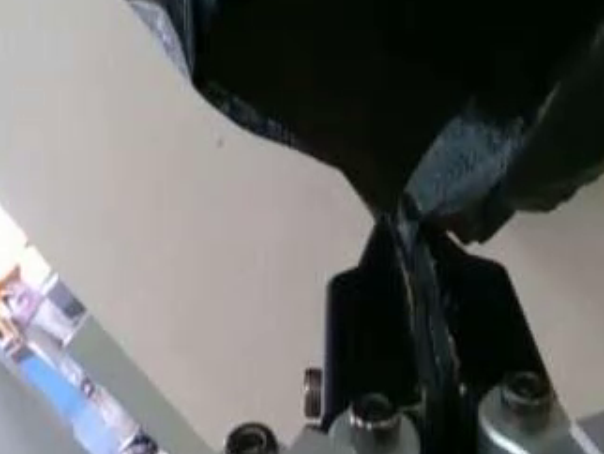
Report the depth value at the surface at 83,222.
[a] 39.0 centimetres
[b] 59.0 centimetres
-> b
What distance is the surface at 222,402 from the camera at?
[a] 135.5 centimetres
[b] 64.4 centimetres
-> b
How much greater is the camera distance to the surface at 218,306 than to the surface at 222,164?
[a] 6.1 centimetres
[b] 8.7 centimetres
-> b
